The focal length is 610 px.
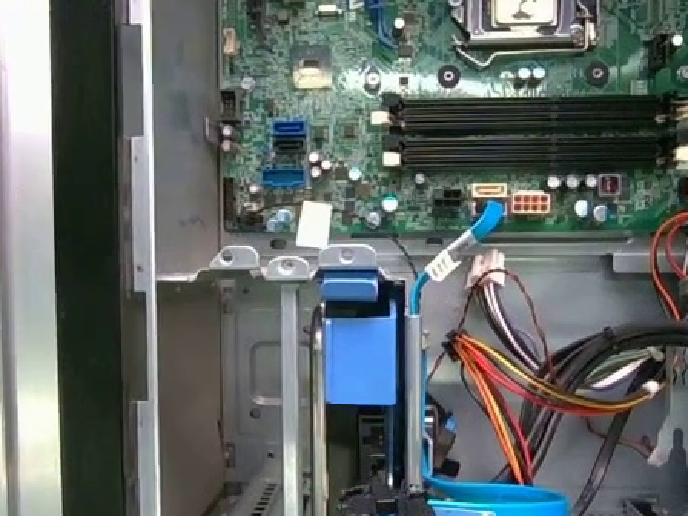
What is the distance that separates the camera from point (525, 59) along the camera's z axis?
320 millimetres

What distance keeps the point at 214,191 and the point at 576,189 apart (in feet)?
0.623

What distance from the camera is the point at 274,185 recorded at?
324 mm

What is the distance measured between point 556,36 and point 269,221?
17.6 centimetres

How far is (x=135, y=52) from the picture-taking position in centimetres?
17.7

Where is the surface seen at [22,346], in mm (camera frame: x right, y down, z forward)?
(-192, 53, 357)

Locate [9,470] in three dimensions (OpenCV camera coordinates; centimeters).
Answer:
(-20.2, 12.8, 35.7)

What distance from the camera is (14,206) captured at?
358mm

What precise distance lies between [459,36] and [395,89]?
4.4 centimetres

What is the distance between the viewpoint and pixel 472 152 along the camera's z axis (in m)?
0.317

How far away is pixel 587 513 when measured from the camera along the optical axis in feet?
1.057

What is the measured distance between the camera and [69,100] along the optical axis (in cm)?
17.3

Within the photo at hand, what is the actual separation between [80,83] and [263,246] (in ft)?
0.561

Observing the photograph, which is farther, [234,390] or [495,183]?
[234,390]

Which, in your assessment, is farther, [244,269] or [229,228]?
[229,228]

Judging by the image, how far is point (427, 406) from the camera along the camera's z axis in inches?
12.12

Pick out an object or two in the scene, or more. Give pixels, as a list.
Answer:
- thin blue data cable [498,506]

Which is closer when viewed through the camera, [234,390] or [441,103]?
[441,103]
